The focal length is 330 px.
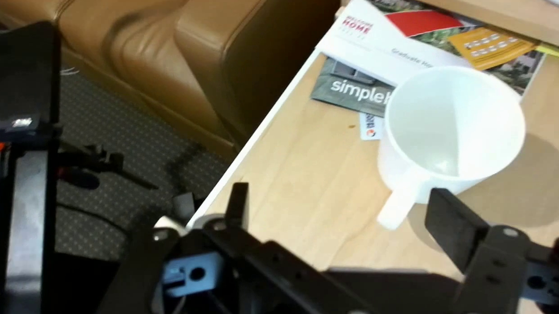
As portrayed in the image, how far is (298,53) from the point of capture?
0.559 meters

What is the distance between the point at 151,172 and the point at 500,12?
3.639ft

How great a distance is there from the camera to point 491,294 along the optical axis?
7.6 cm

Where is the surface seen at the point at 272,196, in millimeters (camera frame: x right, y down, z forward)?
(-6, 38, 320)

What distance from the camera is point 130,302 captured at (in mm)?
80

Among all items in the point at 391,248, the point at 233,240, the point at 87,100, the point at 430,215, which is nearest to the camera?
the point at 233,240

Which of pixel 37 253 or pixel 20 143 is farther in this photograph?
pixel 20 143

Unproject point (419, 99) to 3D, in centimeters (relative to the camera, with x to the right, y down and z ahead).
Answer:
(11.4, -4.7, 26.7)

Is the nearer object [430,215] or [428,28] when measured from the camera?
[430,215]

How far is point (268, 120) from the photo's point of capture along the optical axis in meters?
0.354

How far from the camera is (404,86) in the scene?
24.4cm

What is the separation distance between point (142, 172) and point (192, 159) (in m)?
0.194

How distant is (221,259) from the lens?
104mm

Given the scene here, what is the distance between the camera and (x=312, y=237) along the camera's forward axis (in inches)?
11.82

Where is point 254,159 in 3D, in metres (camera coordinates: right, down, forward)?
(-0.026, 0.003, 0.339)

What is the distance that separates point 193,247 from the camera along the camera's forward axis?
11.1cm

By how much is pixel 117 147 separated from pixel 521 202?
1266 mm

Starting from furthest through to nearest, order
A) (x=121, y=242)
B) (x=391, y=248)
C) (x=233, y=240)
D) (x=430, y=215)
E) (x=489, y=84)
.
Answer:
(x=121, y=242), (x=391, y=248), (x=489, y=84), (x=430, y=215), (x=233, y=240)

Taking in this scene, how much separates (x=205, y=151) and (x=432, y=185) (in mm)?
993

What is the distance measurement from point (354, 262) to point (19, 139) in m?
0.347

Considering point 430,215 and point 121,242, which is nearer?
point 430,215

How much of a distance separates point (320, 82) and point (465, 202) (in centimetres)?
18.6

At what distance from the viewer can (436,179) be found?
226 millimetres
